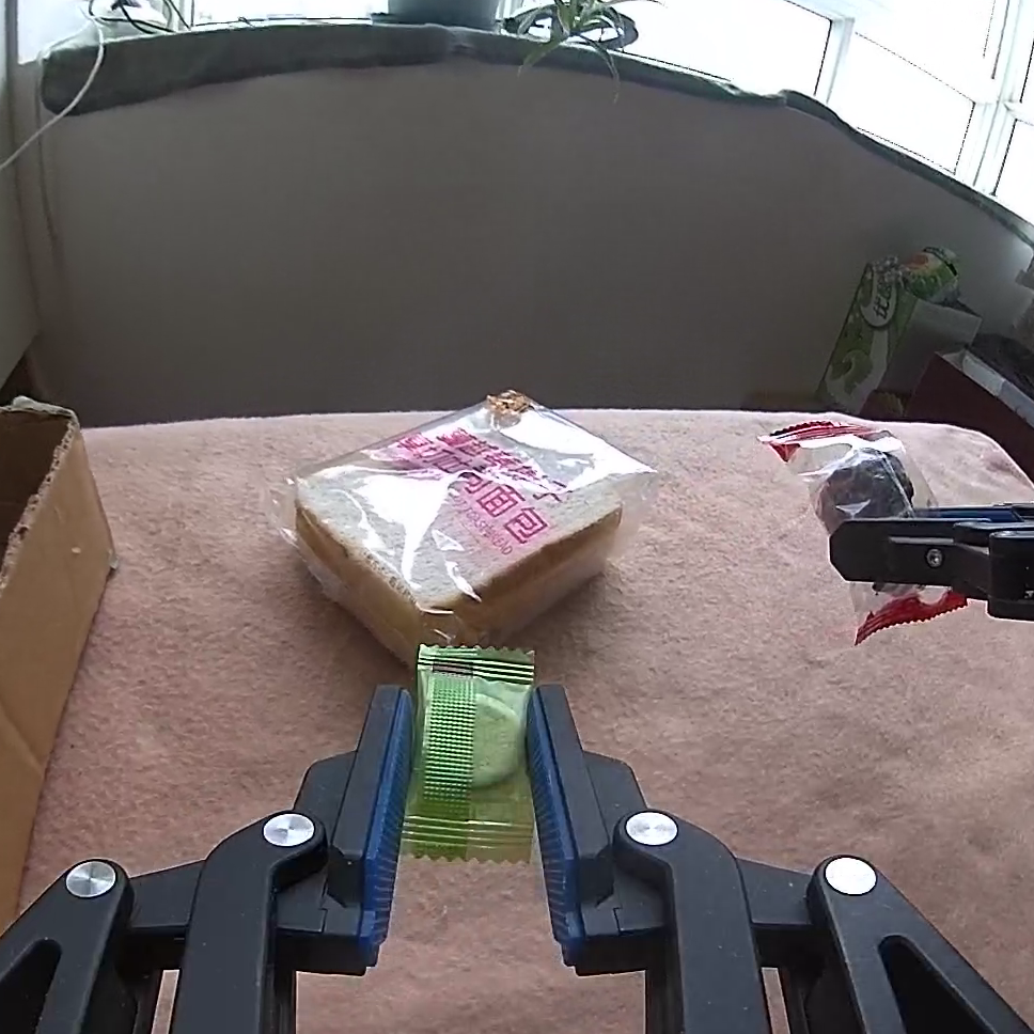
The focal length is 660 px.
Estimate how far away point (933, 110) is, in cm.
130.3
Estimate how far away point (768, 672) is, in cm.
22.7
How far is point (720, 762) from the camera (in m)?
0.197
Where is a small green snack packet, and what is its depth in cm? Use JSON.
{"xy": [465, 753], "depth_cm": 11.4}
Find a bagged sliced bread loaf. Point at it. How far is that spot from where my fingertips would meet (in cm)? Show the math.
Where the fingertips would meet: at (467, 706), depth ≈ 13.1 cm
Bagged sliced bread loaf: at (470, 522), depth ≈ 21.0 cm
Forward = object depth - fingertip depth = 21.0 - 13.1 = 7.9 cm
Right of the fingertips ≈ 0.1 cm
Down from the fingertips ≈ -3.9 cm
Distance = √(forward² + right² + down²) = √(7.9² + 0.1² + (-3.9)²) = 8.8 cm
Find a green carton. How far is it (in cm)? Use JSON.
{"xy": [886, 328], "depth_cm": 78.6}
